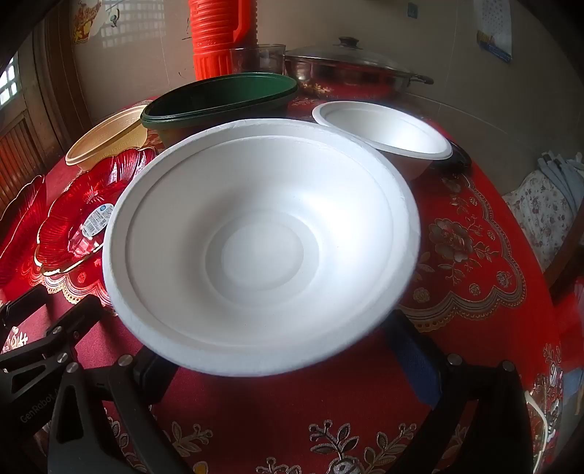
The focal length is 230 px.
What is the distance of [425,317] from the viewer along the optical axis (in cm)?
11.2

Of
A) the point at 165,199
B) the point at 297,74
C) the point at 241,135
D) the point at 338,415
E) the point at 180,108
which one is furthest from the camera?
the point at 297,74

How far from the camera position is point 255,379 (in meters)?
0.096

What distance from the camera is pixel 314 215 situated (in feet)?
0.497

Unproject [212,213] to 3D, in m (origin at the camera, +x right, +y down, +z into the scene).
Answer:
(-0.052, -0.023, 0.144)

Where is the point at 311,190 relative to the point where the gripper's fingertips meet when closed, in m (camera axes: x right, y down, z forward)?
(0.014, -0.076, 0.022)

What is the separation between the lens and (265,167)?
153 mm

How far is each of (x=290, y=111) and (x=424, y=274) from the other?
0.279 meters

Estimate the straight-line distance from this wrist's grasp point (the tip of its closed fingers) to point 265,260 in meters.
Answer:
0.033

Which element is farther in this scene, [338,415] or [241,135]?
[241,135]

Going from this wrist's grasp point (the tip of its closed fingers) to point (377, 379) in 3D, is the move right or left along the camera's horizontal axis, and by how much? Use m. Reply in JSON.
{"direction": "right", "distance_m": 0.044}

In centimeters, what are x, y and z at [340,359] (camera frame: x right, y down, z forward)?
(2.6, 5.7, 10.2)

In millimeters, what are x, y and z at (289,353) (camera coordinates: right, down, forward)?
(0, 28, 55)

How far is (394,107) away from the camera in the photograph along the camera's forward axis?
324 mm

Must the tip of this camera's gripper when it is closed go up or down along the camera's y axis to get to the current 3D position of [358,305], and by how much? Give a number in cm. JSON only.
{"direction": "up", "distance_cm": 1.8}

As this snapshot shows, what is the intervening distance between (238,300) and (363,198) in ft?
0.294

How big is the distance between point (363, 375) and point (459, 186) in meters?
0.220

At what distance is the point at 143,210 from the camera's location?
0.350 feet

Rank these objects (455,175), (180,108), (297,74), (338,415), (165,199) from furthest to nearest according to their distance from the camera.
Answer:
(297,74), (180,108), (455,175), (165,199), (338,415)

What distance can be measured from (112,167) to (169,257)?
7.01 inches

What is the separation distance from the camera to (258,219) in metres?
0.154

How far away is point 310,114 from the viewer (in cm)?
27.8

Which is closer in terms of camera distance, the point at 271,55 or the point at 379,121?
the point at 379,121

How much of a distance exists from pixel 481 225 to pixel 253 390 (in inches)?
9.04

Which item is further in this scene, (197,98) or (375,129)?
(197,98)

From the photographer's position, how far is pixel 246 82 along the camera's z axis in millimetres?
244

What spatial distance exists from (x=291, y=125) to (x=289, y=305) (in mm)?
117
